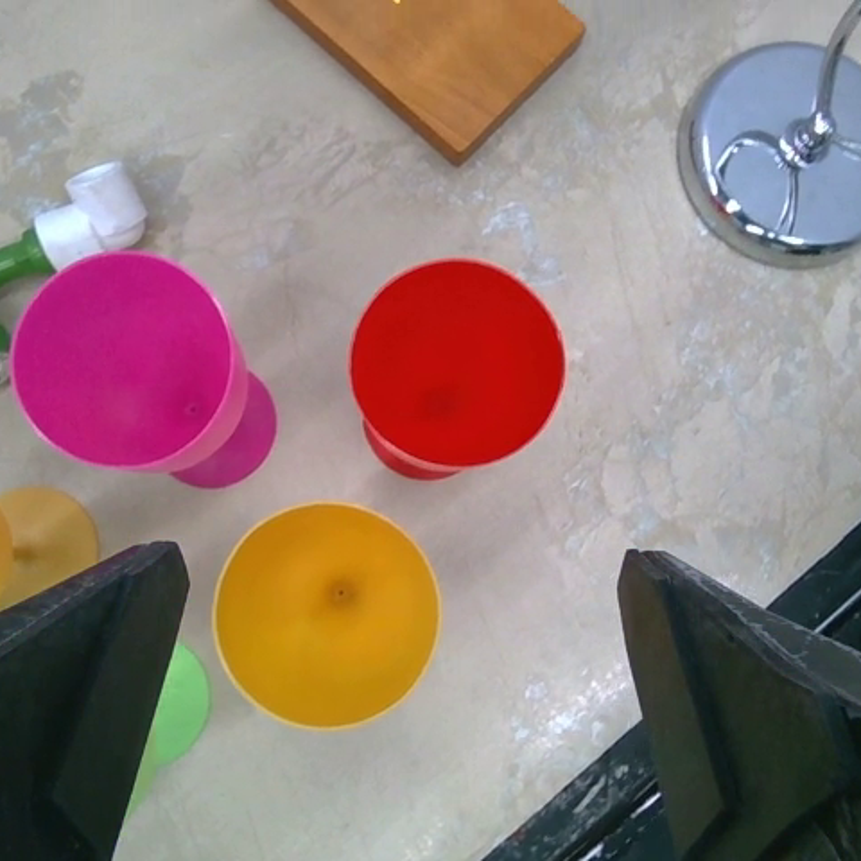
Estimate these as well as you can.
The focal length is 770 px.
[request] In an image editor, if I drag the gripper horizontally until it overlaps the yellow cup at pixel (325, 608), which direction, left or right, do I drag?
[reply] Left.
[request] Scanning the photo from top to bottom, do you reach the yellow cup at pixel (325, 608) before the pink cup at pixel (140, 393)?
[reply] No.
[request] If this photo were flipped upside down, would the red cup at pixel (458, 357) appear below the yellow cup at pixel (325, 608)?
[reply] Yes.
[request] Within the frame, could more equal-width items be lined up side by side to the left of the pink cup at pixel (140, 393) than to its right?
[reply] No.
[request] If the robot pushed the red cup at pixel (458, 357) sideways toward the yellow cup at pixel (325, 608), would it push to the left or right, as seen by the camera?
[reply] Left.
